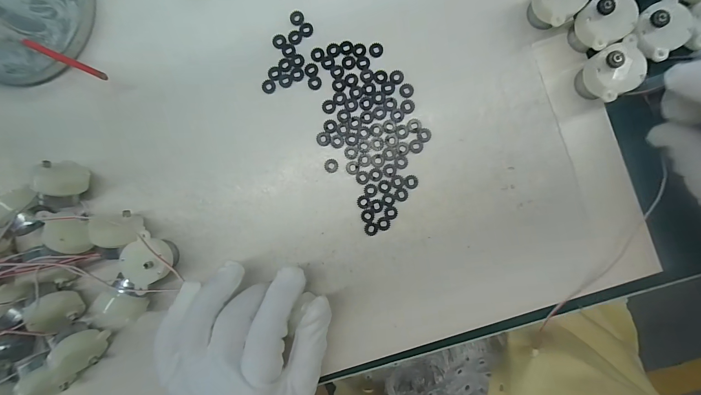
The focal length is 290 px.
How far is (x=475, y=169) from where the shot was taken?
22.5cm

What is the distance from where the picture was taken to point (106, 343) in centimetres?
23.5

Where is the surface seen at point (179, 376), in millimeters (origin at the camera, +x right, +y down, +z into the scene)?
(-108, 113, 186)

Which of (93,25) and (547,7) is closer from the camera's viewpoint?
(547,7)

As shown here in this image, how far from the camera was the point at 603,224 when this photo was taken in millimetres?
219

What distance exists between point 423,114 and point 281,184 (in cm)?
12.3

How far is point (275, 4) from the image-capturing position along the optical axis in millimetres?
232

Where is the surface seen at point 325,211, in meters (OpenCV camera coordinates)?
(-0.019, 0.011, 0.231)

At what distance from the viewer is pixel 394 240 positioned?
0.227 m

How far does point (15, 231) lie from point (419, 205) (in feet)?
0.995

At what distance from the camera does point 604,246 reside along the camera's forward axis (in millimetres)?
220

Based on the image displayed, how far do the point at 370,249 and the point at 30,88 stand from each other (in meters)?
0.308

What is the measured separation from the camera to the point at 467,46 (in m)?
0.224

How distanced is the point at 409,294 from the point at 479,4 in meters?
0.227

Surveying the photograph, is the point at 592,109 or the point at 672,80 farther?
the point at 592,109

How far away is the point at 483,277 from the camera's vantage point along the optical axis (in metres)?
0.221

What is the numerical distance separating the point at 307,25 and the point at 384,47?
6.3 centimetres

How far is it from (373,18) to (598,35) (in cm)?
15.2

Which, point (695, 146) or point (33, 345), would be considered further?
point (33, 345)

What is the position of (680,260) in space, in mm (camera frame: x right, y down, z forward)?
(239, 46, 214)

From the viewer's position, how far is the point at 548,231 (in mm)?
221
